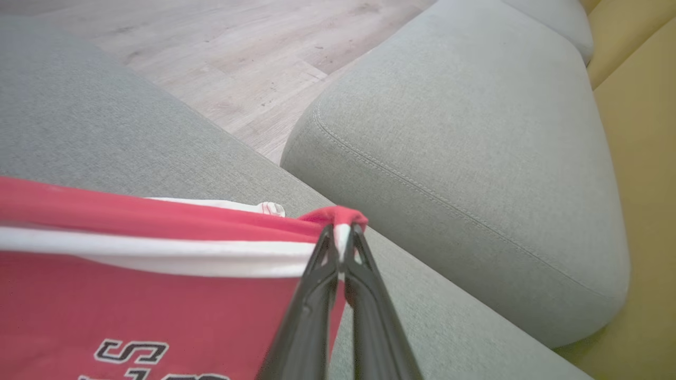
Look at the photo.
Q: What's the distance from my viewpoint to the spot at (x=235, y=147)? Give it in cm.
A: Around 27.0 centimetres
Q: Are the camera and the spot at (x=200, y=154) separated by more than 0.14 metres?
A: Yes
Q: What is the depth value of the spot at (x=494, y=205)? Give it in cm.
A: Around 34.8 centimetres
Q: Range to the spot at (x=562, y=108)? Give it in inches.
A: Around 21.7 inches
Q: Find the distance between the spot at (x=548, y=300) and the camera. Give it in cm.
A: Around 35.1 centimetres
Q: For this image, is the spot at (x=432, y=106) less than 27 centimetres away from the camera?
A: No
